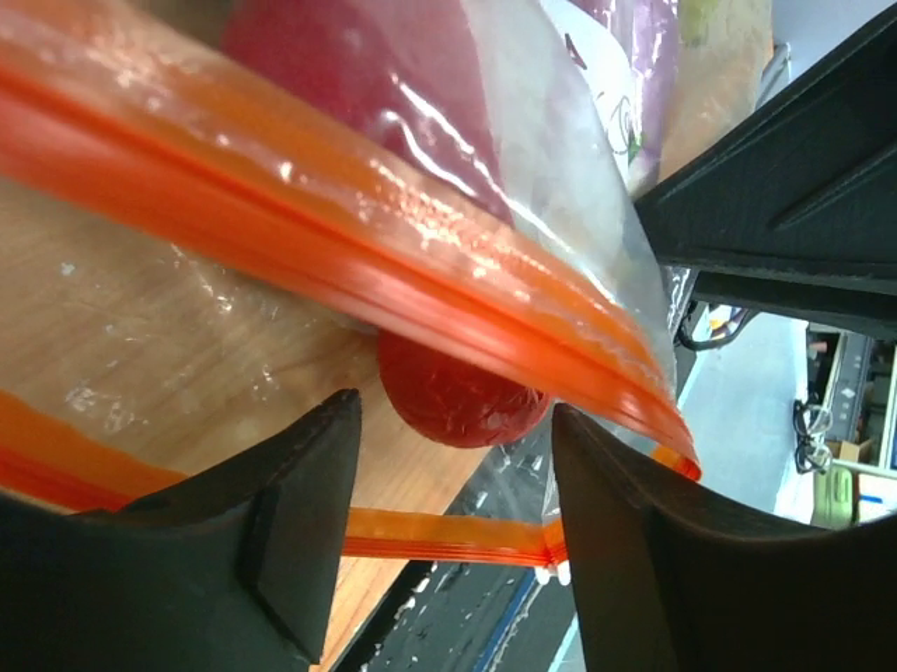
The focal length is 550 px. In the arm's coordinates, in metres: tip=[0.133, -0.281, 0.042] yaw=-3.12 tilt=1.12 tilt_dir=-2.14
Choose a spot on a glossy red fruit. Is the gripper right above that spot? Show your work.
Glossy red fruit: pixel (459, 405)
Going straight down, the gripper lands at: (454, 408)
Offset right in the picture: about -0.008 m
Offset up in the picture: about 0.002 m
Picture right, in the arm's axes = (cos(yaw), sin(yaw)) = (cos(-3.12), sin(-3.12)) = (-1.000, -0.022)
Picture up, in the arm's axes = (-sin(yaw), cos(yaw)) = (0.022, -1.000)
Move = offset right * picture right + offset up * picture up = -0.008 * (-1.000, -0.022) + 0.002 * (0.022, -1.000) = (0.008, -0.002) m
New position = tip + move = (0.133, -0.281) + (0.008, -0.002) = (0.141, -0.283) m
Distance to move = sqrt(0.008^2 + (-0.002)^2) = 0.008 m
Lined up (within 0.02 m)? 0.008 < 0.02, so yes
